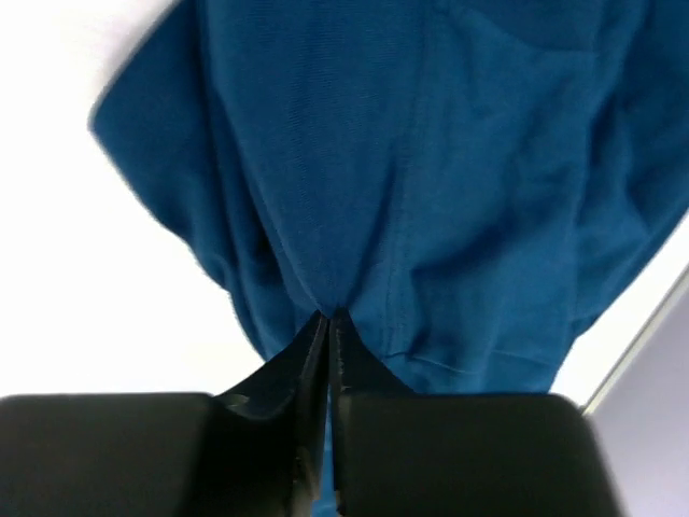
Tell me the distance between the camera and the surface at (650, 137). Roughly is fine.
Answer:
0.18 m
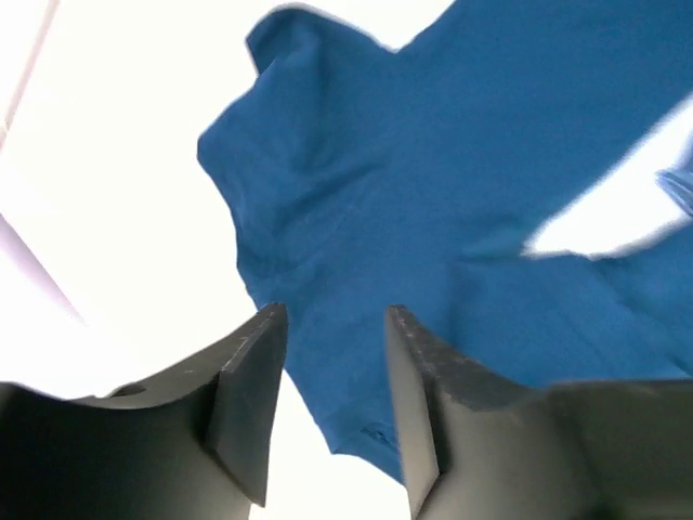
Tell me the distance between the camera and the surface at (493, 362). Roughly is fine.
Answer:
0.26 m
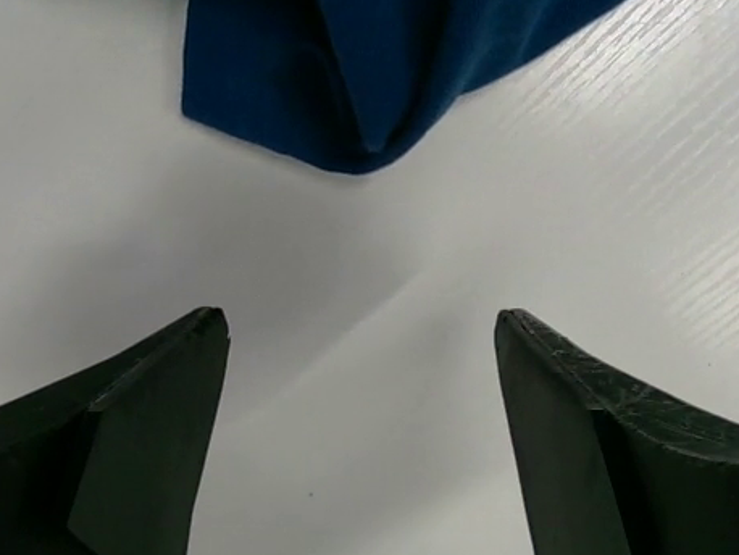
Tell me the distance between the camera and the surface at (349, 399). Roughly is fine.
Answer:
0.19 m
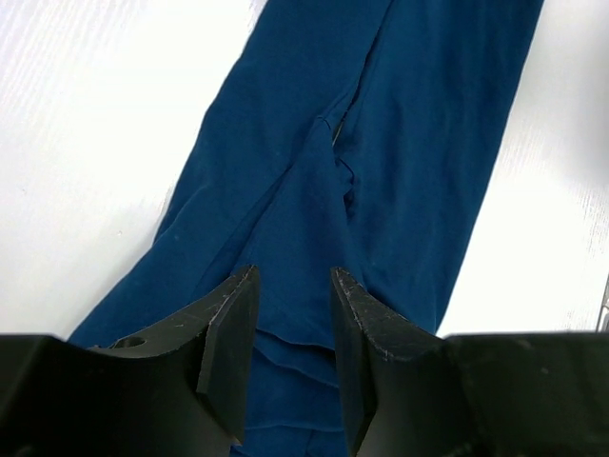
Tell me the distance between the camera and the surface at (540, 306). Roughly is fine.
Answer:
0.29 m
